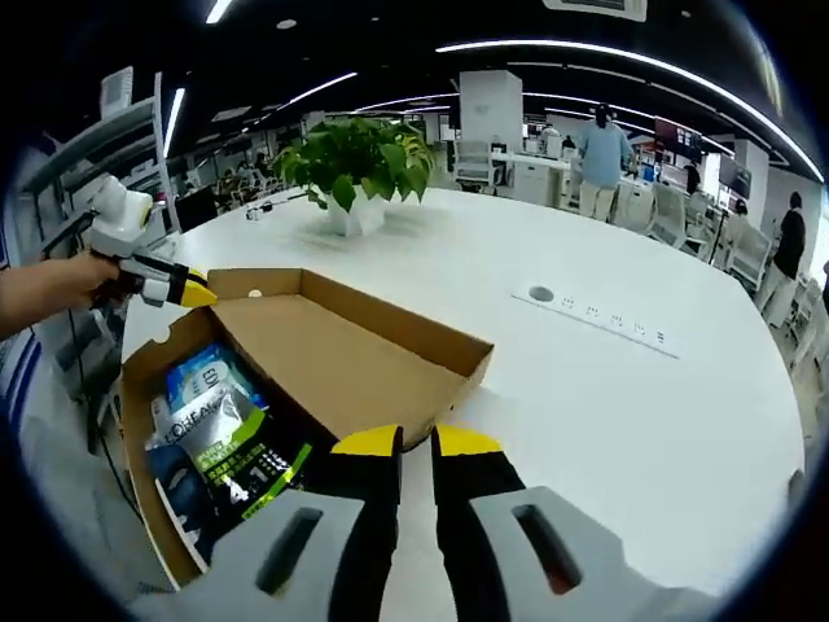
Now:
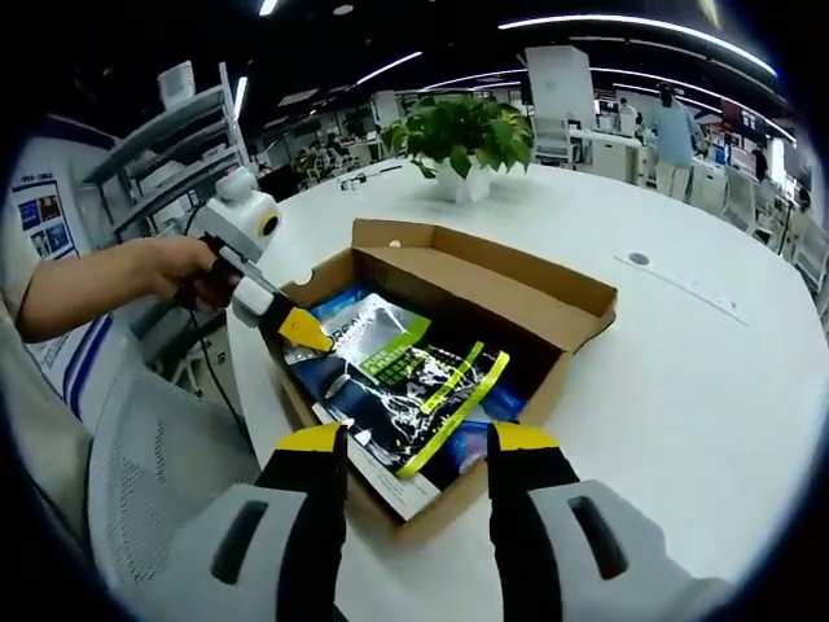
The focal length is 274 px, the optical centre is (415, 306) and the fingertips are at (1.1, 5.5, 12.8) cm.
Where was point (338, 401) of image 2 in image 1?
[177, 494]
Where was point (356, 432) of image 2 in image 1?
[188, 530]
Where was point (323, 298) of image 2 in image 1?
[182, 357]
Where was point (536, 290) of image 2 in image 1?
[399, 347]
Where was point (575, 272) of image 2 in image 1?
[446, 327]
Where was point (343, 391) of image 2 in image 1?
[181, 486]
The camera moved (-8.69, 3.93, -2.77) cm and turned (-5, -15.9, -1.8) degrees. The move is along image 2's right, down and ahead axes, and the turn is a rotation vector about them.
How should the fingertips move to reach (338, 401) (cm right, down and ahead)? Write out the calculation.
Same point in image 1: (177, 494)
Lens distortion: too large to triangulate
Depth ≈ 18.9 cm
Right of the camera ≈ -5.7 cm
Down from the camera ≈ 7.1 cm
From the fingertips = (right, down, depth) − fingertips = (-5.7, 7.1, 18.9) − (1.1, 5.5, 12.8) = (-6.8, 1.6, 6.1) cm
Would closing now pinch that exact spot? no
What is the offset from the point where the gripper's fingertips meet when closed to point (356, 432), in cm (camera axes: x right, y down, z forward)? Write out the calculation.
Same point in image 1: (188, 530)
Lens distortion: too large to triangulate
Depth ≈ 16.8 cm
Right of the camera ≈ -4.0 cm
Down from the camera ≈ 8.5 cm
From the fingertips = (right, down, depth) − fingertips = (-4.0, 8.5, 16.8) − (1.1, 5.5, 12.8) = (-5.1, 3.0, 4.0) cm
Would closing now pinch that exact spot? no
